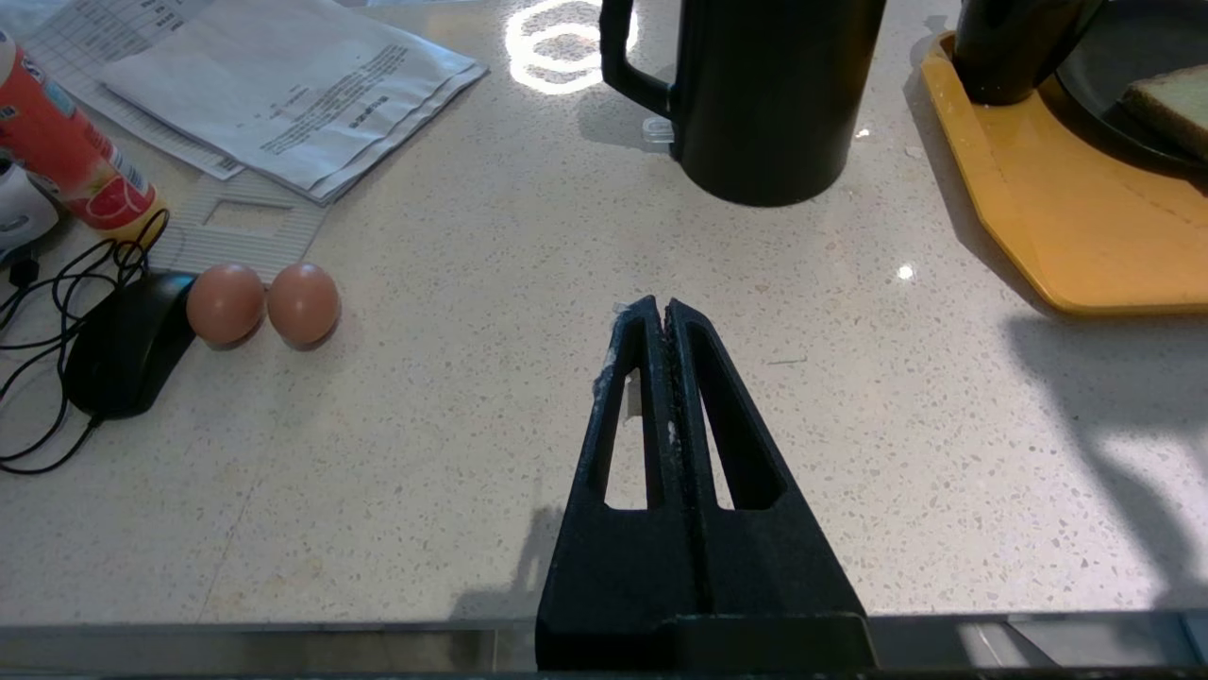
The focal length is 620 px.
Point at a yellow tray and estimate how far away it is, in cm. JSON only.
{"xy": [1097, 223], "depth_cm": 42.6}
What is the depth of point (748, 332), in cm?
40.1
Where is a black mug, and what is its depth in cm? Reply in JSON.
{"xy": [761, 100], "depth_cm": 38.8}
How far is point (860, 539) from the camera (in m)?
0.329
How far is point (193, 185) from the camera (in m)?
0.496
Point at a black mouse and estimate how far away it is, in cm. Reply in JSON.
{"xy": [136, 333], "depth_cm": 40.4}
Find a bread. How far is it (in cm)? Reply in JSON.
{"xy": [1164, 100], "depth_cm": 44.0}
